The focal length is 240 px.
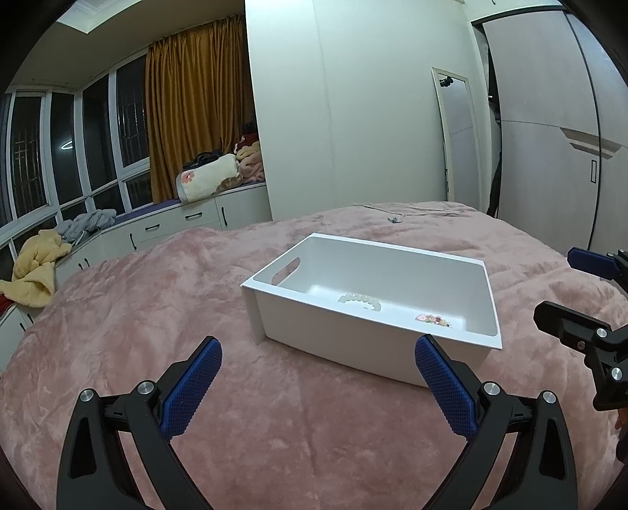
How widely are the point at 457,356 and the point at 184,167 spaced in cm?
178.1

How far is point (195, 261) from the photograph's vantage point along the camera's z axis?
533mm

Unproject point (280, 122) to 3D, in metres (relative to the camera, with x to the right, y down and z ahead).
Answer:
(-0.183, -0.766, 1.068)

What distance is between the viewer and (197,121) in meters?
1.594

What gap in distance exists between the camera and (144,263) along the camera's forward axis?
0.507m

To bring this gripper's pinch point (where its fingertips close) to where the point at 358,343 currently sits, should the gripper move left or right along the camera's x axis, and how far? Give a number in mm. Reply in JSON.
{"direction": "right", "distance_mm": 46}

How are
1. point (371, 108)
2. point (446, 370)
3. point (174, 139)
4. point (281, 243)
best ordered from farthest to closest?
point (174, 139)
point (371, 108)
point (281, 243)
point (446, 370)

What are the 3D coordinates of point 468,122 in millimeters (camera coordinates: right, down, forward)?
(1155, -1118, 1298)

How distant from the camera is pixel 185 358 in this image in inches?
10.98

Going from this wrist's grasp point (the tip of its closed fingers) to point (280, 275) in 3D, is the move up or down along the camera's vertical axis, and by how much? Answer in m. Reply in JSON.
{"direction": "up", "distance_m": 0.027}

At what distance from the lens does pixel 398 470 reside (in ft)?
0.519

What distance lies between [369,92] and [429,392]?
146.6 cm

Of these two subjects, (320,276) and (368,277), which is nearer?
(368,277)

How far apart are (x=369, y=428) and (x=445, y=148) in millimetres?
1722

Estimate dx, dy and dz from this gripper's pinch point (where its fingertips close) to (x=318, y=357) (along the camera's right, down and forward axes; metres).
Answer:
(0.003, 0.078, 0.169)

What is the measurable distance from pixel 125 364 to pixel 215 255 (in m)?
0.378

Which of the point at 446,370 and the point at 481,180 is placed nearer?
the point at 446,370

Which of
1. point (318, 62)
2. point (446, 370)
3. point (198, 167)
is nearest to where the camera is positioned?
point (446, 370)

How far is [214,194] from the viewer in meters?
1.454

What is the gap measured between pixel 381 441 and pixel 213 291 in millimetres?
375

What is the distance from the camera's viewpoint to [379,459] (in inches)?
6.79

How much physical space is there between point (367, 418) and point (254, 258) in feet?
1.372

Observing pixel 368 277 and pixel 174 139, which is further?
pixel 174 139

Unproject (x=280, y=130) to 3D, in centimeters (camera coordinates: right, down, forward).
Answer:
(-18.8, -72.5, 108.9)

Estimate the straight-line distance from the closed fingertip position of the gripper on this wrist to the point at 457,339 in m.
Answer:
0.135

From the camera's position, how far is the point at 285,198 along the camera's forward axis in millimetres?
1269

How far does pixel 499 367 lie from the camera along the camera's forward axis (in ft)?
0.744
